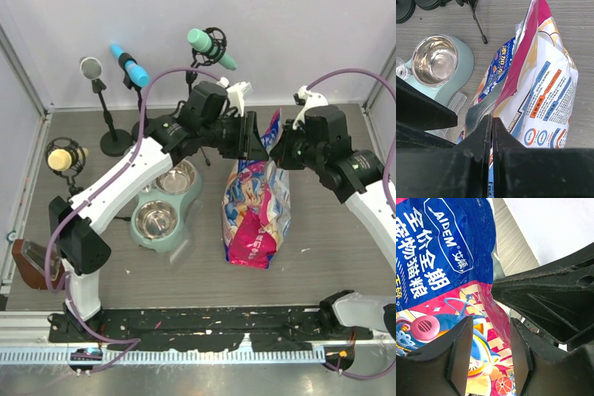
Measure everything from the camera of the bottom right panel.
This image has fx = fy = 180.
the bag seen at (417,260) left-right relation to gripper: left
